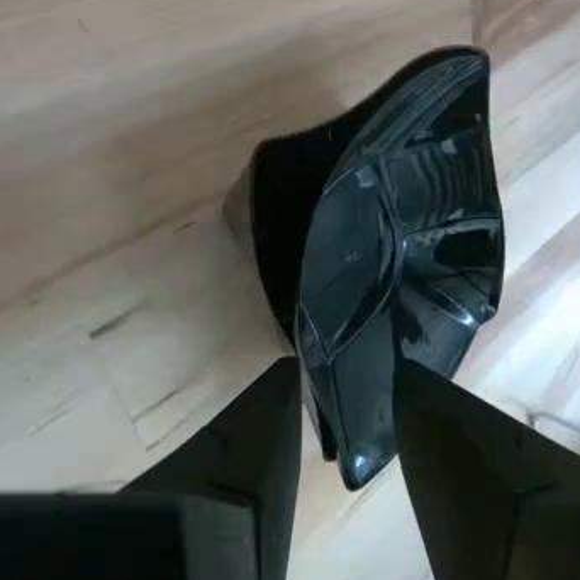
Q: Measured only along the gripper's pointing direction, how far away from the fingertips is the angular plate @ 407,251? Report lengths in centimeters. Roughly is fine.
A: 4 cm
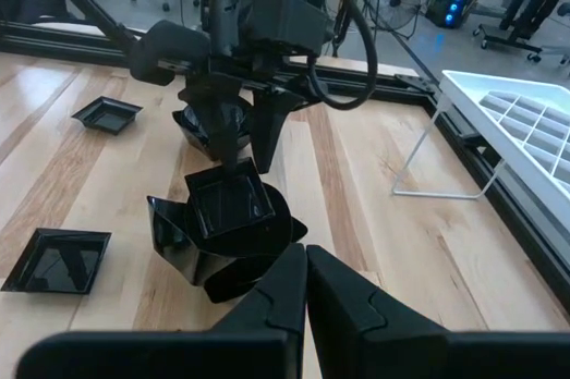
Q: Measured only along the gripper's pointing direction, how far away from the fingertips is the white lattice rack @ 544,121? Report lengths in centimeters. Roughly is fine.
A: 22 cm
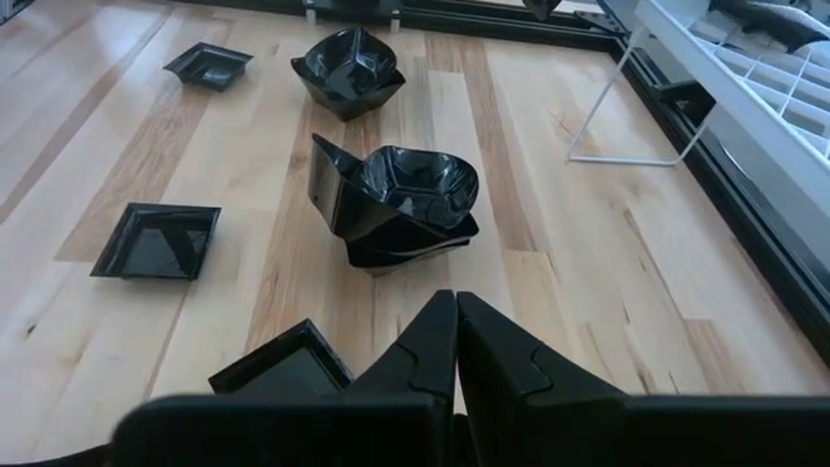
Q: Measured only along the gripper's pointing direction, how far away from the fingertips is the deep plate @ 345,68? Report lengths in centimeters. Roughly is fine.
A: 34 cm
